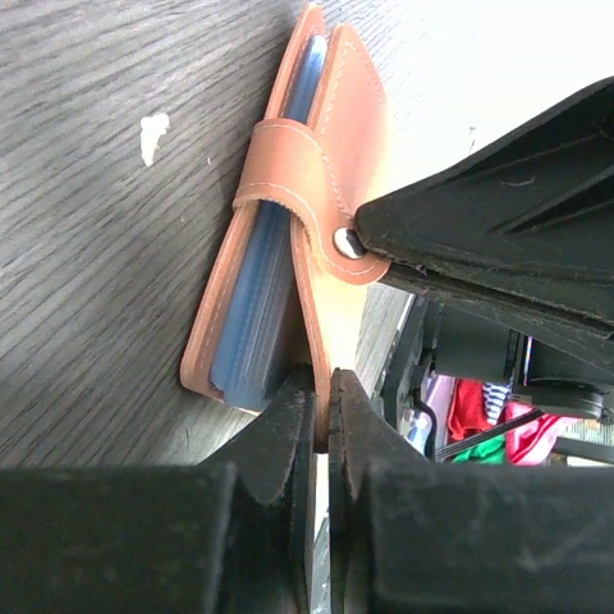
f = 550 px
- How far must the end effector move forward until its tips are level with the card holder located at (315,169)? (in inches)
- 0.9 inches.
